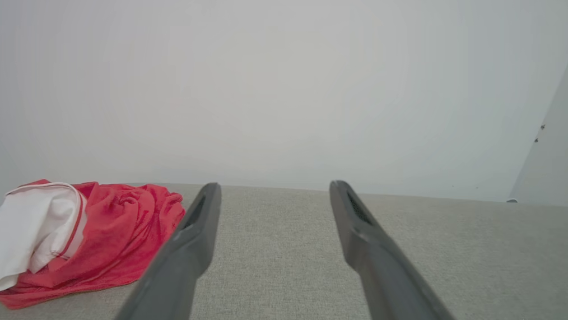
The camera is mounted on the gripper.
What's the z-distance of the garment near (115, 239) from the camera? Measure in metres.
0.266 metres
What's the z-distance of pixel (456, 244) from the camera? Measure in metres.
0.349 metres
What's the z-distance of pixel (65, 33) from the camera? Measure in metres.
0.458 metres
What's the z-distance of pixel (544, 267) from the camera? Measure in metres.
0.320 metres
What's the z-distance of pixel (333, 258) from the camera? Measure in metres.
0.318 metres
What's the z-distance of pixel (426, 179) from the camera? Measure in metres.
0.656 metres
